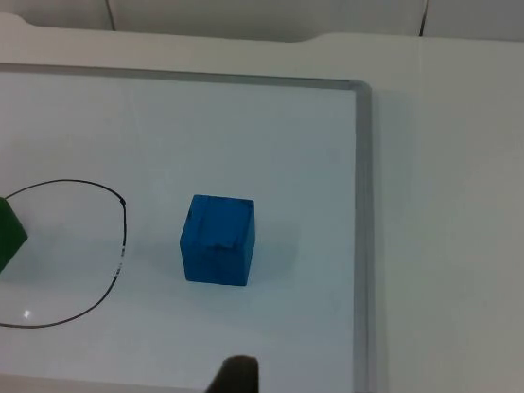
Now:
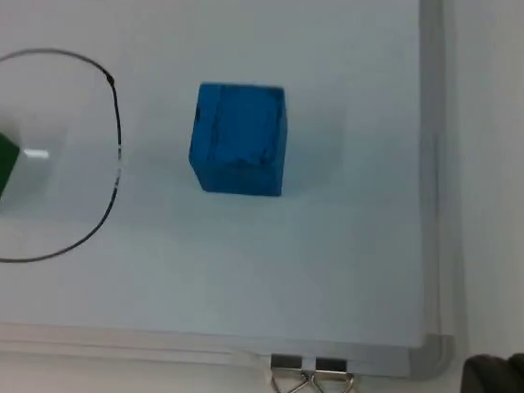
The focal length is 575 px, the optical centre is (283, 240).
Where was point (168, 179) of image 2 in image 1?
[158, 271]
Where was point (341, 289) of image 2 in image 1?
[291, 356]
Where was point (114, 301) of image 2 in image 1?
[101, 358]
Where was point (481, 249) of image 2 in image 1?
[404, 333]
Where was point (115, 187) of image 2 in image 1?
[116, 275]
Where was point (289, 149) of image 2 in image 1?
[257, 254]
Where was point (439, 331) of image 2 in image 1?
[366, 390]
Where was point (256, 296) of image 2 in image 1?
[220, 359]
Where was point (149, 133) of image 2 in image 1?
[148, 238]
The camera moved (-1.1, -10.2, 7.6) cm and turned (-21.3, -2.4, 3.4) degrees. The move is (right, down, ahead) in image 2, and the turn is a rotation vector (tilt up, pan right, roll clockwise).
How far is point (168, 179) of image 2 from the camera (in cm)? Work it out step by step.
In image 1: (158, 271)
Lens distortion: small
With the camera's turn undone = (158, 271) rotated by (21.3, 2.4, -3.4) degrees = (173, 59)
Shift in y = 59 − 179 = -120 px
Pixels from centre = 59 − 240 = -181 px
Depth = (focal length × move down − pixels from centre × move ahead) / shift = (575 × (-10.2) − (-181) × 7.6) / (-120) = (-5865 − (-1375.6)) / (-120) = -4489.4 / (-120) = 37.4 cm
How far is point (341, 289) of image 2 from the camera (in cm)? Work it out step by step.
In image 1: (291, 356)
Lens distortion: small
With the camera's turn undone = (291, 356) rotated by (21.3, 2.4, -3.4) degrees = (316, 138)
Shift in y = 138 − 289 = -151 px
Pixels from centre = 138 − 240 = -102 px
Depth = (focal length × move down − pixels from centre × move ahead) / shift = (575 × (-10.2) − (-102) × 7.6) / (-151) = (-5865 − (-775.2)) / (-151) = -5089.8 / (-151) = 33.7 cm
